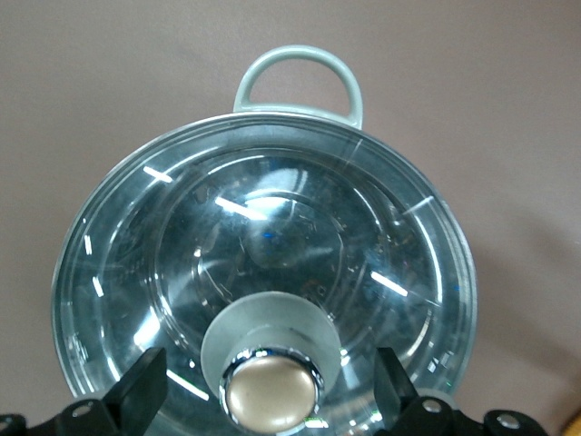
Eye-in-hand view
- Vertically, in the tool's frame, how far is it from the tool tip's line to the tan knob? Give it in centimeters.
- Down: 0.6 centimeters
